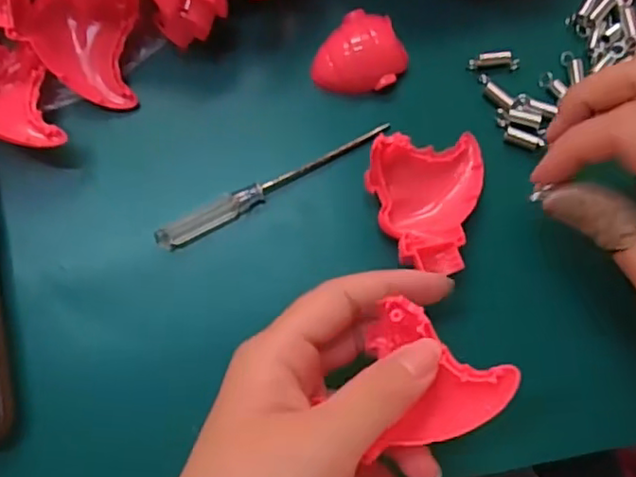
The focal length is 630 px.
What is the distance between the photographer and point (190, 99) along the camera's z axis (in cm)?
31.4

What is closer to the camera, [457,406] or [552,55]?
[457,406]

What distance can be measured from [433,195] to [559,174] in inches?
2.46

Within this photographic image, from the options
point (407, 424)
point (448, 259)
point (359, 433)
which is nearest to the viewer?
point (359, 433)

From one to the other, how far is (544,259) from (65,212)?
0.228 meters

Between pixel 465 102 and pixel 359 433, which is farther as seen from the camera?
pixel 465 102

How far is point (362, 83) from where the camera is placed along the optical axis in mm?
302

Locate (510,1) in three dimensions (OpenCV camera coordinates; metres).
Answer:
(0.097, -0.120, 0.318)

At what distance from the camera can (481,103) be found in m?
0.306

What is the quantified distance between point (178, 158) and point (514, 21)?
0.182m

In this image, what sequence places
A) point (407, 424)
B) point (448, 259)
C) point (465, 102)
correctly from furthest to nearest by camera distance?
point (465, 102), point (448, 259), point (407, 424)

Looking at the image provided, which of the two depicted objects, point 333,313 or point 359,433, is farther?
point 333,313

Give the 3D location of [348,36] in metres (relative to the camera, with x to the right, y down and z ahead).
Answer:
(0.015, -0.096, 0.300)

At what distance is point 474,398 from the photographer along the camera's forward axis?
215 mm

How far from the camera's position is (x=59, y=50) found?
294 millimetres

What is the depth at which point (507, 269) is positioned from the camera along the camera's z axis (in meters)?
0.298

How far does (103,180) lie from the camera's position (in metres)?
0.305

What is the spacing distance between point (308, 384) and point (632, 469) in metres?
0.687

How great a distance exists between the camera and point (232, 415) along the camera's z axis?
210mm

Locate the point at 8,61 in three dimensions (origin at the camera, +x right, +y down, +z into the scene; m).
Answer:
(-0.147, -0.084, 0.298)

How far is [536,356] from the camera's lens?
11.59 inches

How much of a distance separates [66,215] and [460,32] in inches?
8.36

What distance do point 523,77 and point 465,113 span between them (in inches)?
1.36
